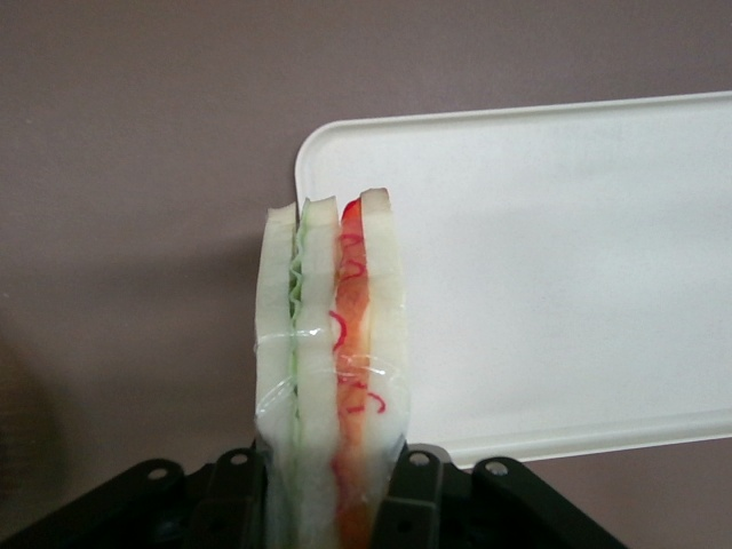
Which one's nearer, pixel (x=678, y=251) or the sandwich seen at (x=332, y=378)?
The sandwich seen at (x=332, y=378)

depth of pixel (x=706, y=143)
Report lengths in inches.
12.7 in

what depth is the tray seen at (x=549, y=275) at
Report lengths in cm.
33.4 cm

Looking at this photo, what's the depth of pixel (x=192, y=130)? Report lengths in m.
0.301 m

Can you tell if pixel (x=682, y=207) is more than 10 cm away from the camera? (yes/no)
Yes

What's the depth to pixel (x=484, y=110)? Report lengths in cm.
31.0 cm

